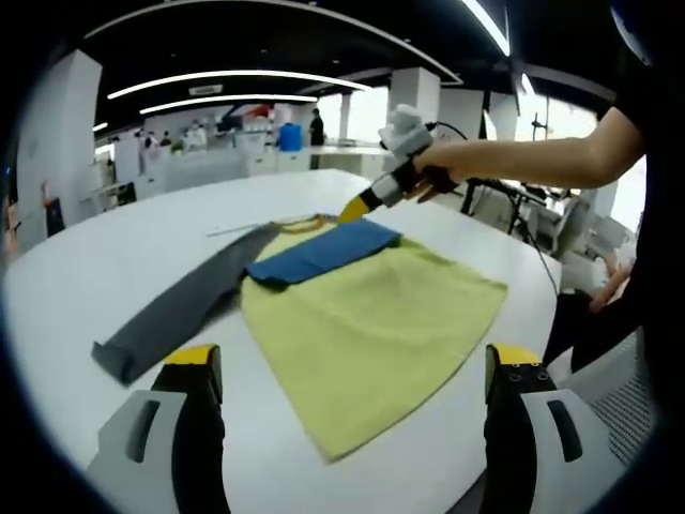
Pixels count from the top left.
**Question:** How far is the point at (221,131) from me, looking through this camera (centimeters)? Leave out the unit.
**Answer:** 477.4

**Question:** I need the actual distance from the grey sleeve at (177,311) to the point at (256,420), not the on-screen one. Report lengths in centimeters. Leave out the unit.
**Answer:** 18.7

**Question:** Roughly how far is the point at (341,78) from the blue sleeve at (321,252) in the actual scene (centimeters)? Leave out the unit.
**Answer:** 614.0

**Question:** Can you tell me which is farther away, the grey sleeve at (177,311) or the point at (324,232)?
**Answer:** point at (324,232)

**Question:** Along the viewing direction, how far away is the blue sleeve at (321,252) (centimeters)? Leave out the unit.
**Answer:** 39.4

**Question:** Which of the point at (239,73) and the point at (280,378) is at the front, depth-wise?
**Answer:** point at (280,378)

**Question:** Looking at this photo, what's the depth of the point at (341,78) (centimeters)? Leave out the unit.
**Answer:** 461.0

